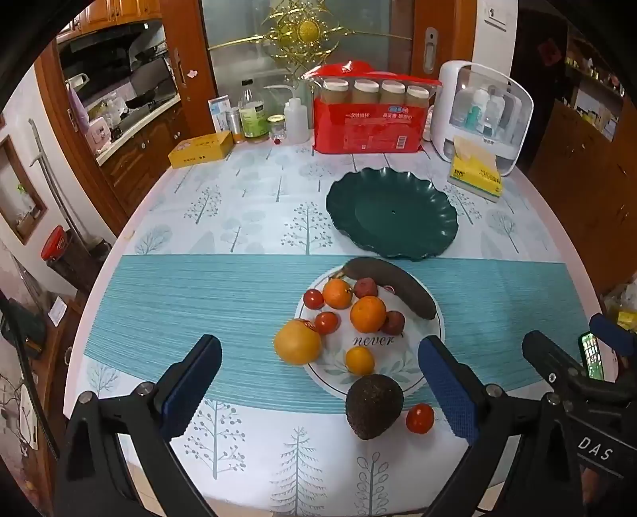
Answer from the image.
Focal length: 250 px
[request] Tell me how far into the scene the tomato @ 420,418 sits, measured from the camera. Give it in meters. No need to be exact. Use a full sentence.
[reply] The distance between the lens and the tomato @ 420,418 is 0.21 m.
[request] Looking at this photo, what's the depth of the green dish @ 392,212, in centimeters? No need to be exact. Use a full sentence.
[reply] From where the picture was taken, the green dish @ 392,212 is about 42 cm away.
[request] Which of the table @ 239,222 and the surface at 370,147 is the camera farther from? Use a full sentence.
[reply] Of the table @ 239,222 and the surface at 370,147, the more remote from the camera is the surface at 370,147.
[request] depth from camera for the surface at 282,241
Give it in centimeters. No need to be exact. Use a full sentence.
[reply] The surface at 282,241 has a depth from the camera of 40 cm.
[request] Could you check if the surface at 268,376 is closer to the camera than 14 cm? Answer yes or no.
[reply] no
